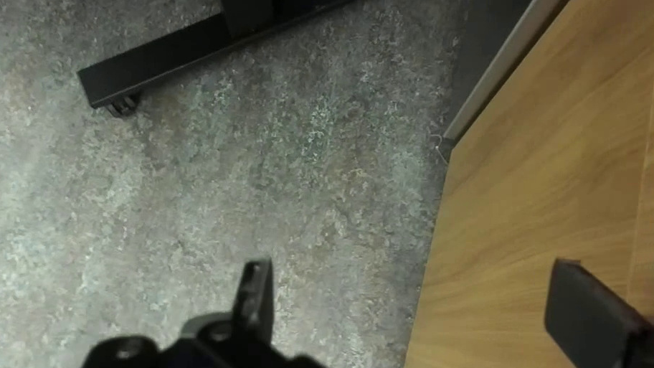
Prompt: Along the viewing direction, how far away is point (217, 270)?
Response: About 87.8 cm from the camera.

Prompt: Find the depth of point (426, 225).
Response: Point (426, 225) sits about 90.2 cm away.

Prompt: Point (207, 92) is how far from the camera?
Response: 96.2 cm, roughly.

Prompt: Can you tell how far point (237, 222) is from the camera?
Response: Looks like 90.1 cm.

